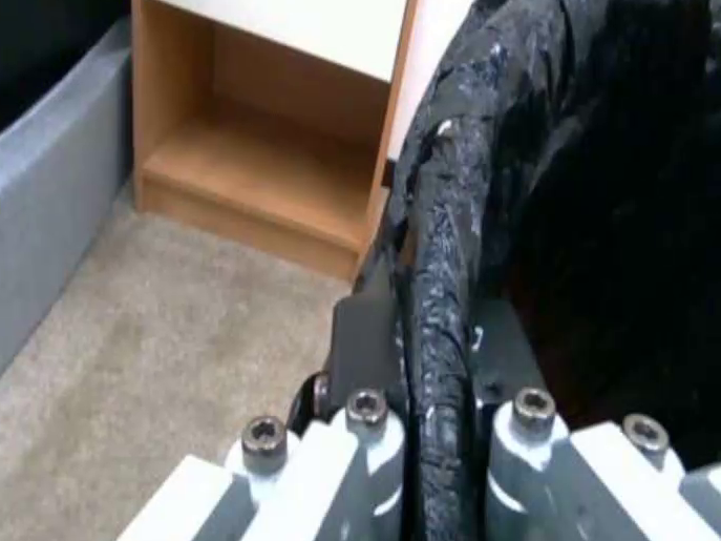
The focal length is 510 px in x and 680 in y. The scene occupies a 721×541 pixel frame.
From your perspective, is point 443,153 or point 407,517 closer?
point 407,517

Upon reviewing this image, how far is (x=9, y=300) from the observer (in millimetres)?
601

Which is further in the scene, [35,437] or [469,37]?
[35,437]

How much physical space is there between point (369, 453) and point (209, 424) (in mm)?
596

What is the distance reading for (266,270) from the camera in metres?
0.857

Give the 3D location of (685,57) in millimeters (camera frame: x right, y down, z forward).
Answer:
(106, -52, 165)

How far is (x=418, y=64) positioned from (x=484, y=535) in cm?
103.1

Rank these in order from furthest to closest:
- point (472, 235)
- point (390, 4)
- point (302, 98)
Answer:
point (302, 98), point (390, 4), point (472, 235)

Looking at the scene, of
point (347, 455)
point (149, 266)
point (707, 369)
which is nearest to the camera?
point (347, 455)

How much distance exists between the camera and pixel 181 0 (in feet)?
2.407

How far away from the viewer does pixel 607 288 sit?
8.28 inches

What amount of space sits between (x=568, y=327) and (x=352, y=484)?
16.5cm

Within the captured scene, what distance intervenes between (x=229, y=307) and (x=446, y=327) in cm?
71.7

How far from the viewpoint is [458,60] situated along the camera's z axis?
128 mm

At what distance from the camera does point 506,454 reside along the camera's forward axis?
0.080 m

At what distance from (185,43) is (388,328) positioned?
92.3cm

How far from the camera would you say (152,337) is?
70.7 cm

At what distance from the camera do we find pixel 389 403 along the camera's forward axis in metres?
0.092

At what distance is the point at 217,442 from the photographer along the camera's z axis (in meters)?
0.620

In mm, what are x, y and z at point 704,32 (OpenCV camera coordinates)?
(110, -57, 162)

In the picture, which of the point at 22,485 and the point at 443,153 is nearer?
the point at 443,153

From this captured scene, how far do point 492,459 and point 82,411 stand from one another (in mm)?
638

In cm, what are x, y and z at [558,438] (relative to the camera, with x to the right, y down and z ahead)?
(3.0, 1.9, 7.7)
